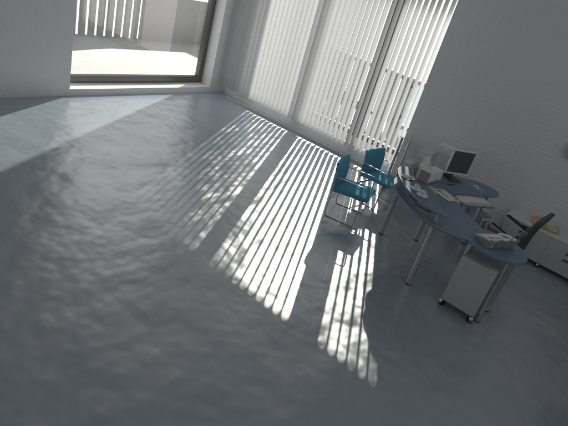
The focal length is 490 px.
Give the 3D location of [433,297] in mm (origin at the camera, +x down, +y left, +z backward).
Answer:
(889, -1570, -5167)

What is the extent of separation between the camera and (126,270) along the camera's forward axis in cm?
422

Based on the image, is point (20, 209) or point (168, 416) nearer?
point (168, 416)

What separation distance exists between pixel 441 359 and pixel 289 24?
652cm

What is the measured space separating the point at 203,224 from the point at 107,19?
15.1 ft

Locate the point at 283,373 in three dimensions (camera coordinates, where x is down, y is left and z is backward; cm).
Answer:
(119, 1, -365)

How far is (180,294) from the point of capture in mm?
4131

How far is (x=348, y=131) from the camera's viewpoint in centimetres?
894

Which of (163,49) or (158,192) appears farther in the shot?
(163,49)

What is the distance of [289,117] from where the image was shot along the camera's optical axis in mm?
9174

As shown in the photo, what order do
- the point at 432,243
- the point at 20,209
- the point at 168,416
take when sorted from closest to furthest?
the point at 168,416, the point at 20,209, the point at 432,243

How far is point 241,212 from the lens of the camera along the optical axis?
571cm

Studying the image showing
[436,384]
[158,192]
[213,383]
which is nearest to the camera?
[213,383]

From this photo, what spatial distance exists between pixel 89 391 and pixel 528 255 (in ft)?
18.8

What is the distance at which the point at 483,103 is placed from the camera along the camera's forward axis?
6.96m

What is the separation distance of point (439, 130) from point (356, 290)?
11.9 ft

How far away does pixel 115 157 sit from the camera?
612 centimetres

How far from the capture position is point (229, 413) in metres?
3.21

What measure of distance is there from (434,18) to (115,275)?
584 cm

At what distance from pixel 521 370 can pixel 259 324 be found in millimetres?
2431

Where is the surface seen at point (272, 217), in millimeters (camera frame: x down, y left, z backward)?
(56, 141, -5803)

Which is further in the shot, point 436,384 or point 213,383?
point 436,384

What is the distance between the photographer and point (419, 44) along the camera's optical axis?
750 centimetres
